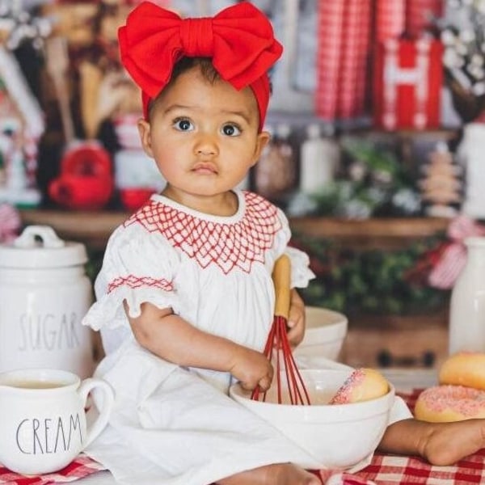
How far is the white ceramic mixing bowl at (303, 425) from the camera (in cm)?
155.3
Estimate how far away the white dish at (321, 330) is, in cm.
187.5
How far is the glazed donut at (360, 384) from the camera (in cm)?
159.4
